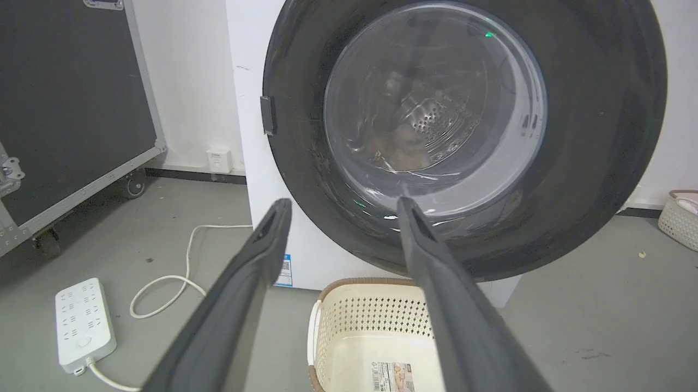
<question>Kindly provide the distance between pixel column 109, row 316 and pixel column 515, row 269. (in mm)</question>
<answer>about 873 millimetres</answer>
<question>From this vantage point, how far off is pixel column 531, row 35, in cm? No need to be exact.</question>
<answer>about 35 centimetres</answer>
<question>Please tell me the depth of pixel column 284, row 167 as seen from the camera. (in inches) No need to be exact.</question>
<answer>about 19 inches</answer>
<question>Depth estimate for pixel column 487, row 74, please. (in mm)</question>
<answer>about 426 millimetres</answer>
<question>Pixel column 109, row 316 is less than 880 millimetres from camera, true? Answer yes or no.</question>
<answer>yes</answer>
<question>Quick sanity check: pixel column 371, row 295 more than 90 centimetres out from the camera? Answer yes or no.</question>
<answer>no</answer>
